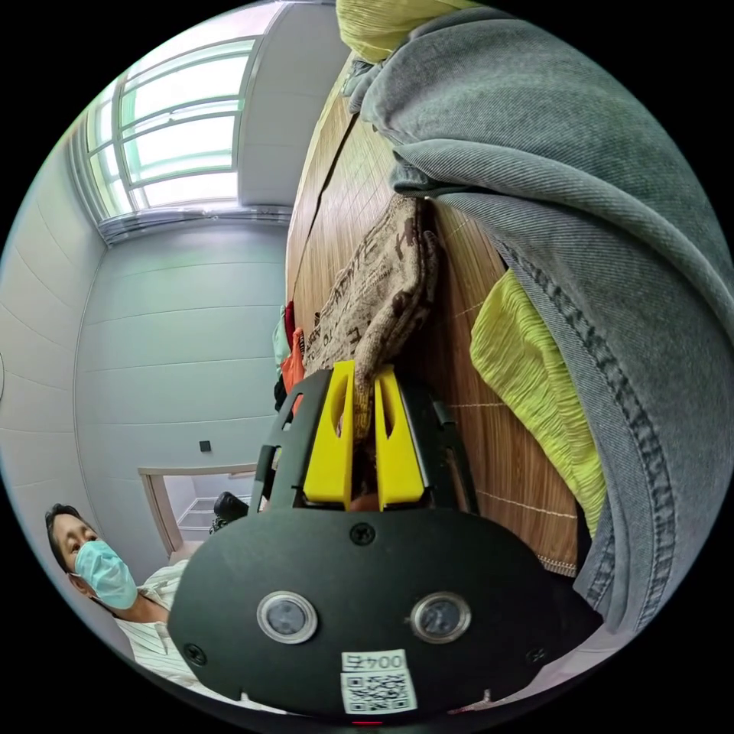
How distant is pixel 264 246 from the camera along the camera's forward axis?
1.958 m

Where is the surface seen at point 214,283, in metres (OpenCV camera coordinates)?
(-1.578, -0.919, 1.715)

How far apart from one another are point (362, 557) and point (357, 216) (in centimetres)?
41.8

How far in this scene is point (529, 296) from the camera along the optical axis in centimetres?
8.1

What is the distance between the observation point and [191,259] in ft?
5.254

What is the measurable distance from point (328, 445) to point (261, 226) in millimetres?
2841

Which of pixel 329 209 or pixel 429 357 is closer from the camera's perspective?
pixel 429 357

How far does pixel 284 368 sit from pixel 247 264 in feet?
5.446

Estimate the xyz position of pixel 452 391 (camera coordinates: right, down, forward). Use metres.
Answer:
(0.066, 0.014, 0.165)

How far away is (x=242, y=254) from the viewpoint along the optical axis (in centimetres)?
185.7

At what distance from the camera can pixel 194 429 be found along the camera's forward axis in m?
1.507

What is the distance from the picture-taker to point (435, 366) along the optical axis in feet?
0.597

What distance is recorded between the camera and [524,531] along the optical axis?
0.095 m

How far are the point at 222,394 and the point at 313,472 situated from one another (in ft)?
6.826

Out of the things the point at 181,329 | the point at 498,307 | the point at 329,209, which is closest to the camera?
the point at 498,307

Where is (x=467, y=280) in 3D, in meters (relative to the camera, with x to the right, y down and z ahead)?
(0.072, -0.070, 0.141)

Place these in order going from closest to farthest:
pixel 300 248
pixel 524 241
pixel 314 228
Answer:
pixel 524 241 < pixel 314 228 < pixel 300 248

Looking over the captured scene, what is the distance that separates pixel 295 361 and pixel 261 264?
181.5 cm

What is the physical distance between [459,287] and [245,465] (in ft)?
7.066

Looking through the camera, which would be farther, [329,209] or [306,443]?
[329,209]

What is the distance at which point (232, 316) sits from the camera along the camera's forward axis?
1781mm

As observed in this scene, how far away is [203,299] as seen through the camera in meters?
1.660

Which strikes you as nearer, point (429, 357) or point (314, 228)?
point (429, 357)
